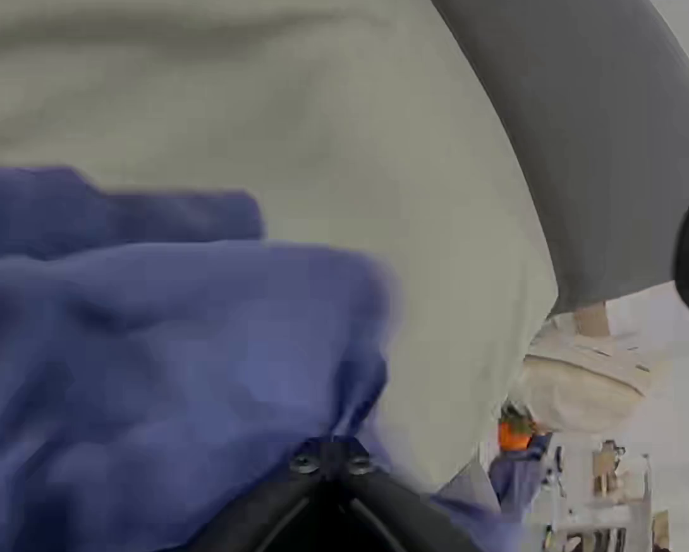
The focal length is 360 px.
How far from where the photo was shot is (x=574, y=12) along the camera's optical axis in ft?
1.801

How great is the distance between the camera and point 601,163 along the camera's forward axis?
59.8 cm

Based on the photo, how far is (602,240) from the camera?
0.618m

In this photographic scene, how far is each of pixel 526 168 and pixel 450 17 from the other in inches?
17.22

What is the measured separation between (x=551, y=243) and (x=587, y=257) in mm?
85

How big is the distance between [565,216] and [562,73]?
314 millimetres

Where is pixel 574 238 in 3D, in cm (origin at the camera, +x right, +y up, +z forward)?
(48.1, 8.0, 65.6)

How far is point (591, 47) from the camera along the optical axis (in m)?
0.551

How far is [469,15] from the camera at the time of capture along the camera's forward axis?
705 millimetres

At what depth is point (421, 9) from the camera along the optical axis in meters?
0.616

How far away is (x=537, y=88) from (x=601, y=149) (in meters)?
0.192

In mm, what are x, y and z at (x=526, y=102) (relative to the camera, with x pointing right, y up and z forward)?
(403, 382, 673)

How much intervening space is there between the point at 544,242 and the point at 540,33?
1.558 ft

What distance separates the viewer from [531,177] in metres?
0.699

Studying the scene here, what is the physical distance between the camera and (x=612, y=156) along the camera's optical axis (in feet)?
1.907

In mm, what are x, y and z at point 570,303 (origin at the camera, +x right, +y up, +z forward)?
(486, -57, 678)

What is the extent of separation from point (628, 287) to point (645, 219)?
0.142 meters

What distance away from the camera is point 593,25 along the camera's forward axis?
53.2cm
